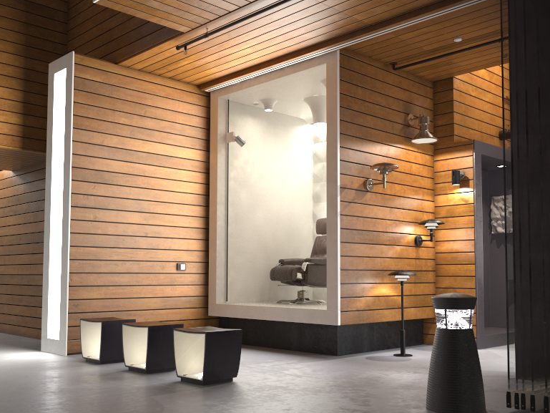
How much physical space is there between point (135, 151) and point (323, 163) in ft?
8.90

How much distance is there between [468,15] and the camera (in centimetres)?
558

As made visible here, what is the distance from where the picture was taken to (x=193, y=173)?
24.7 feet

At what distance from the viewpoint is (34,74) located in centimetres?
750

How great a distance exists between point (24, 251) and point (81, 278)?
7.52ft

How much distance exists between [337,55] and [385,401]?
358 centimetres

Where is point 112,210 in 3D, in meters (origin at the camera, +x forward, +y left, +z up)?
(6.74, 1.72, -0.05)

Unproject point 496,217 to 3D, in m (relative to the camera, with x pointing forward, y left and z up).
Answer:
(8.09, -2.84, -0.14)

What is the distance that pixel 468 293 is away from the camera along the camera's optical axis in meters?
6.94

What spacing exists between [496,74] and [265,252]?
3686mm

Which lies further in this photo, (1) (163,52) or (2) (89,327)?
(1) (163,52)

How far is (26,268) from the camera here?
8223 mm

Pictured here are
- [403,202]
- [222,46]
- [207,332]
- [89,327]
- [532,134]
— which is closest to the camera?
[532,134]

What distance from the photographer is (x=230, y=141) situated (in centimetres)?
762

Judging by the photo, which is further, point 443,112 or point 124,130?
point 443,112

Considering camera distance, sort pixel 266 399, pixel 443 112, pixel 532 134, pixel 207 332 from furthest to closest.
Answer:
pixel 443 112 > pixel 207 332 > pixel 266 399 > pixel 532 134

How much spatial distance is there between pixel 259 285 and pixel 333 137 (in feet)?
8.03

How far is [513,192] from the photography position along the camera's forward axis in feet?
12.4

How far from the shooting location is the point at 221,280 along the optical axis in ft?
24.5

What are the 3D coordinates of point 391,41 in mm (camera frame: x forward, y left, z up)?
(6211, -1132, 1594)

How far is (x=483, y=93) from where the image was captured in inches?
306

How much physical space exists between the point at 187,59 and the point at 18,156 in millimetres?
2555

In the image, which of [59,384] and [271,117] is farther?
[271,117]
